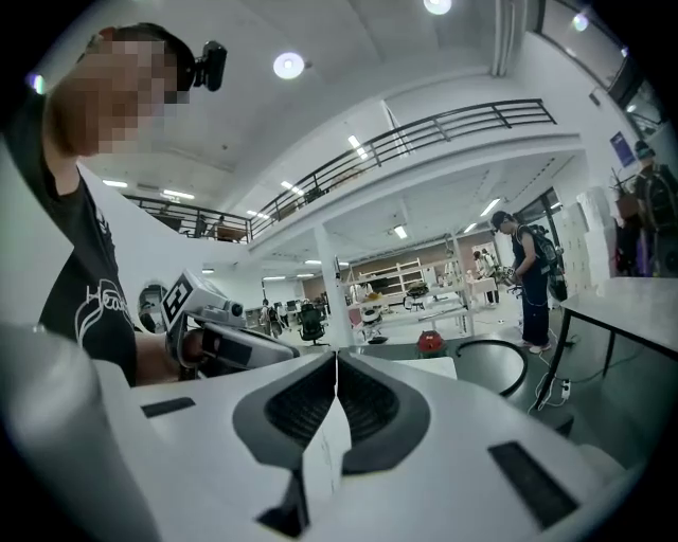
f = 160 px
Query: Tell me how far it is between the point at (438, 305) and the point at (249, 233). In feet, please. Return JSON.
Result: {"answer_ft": 16.4}
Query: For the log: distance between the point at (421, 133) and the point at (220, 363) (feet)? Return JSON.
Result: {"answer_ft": 11.9}
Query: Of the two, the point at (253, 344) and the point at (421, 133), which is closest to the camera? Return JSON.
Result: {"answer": "point at (253, 344)"}
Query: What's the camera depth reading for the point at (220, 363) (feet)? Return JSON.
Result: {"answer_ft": 0.5}
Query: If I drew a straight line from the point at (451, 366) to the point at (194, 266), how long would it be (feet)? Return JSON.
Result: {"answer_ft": 8.8}
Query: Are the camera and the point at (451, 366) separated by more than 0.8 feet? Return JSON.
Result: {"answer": true}
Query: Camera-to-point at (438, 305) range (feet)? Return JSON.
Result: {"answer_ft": 8.3}
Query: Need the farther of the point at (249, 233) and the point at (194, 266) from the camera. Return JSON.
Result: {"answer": "point at (249, 233)"}
